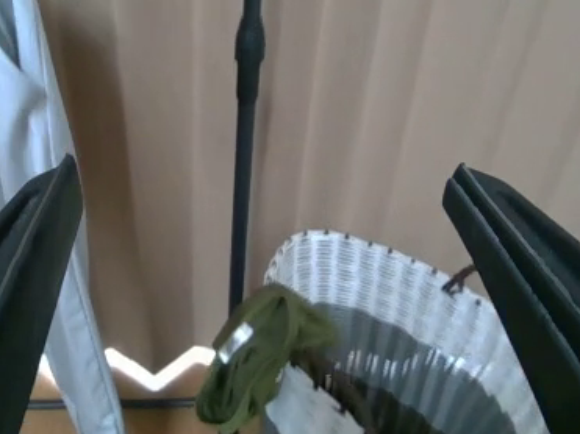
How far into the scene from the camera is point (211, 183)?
916mm

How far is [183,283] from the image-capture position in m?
1.04

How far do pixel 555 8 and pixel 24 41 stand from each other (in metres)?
0.74

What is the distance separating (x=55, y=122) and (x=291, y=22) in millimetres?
411

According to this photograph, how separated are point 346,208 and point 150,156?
0.36m

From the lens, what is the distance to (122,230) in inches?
36.27

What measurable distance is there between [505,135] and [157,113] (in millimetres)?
591

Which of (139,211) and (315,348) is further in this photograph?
(139,211)

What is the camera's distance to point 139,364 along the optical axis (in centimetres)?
112.0

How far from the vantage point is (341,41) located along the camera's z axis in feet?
2.57

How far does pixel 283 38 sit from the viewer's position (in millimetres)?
768

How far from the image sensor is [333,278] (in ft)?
3.09

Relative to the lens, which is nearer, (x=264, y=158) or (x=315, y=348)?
(x=315, y=348)

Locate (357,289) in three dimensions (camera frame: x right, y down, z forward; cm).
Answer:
(11.8, 13.0, 94.6)

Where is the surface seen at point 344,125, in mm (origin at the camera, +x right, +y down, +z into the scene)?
(88, -151, 861)

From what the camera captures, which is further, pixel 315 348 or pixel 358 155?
pixel 358 155

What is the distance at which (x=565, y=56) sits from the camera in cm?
84.3

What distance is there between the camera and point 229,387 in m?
0.67

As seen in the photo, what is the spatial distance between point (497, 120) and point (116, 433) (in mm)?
773

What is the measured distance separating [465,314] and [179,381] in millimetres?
605

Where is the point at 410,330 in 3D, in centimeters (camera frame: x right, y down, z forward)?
(20.3, 19.4, 91.5)
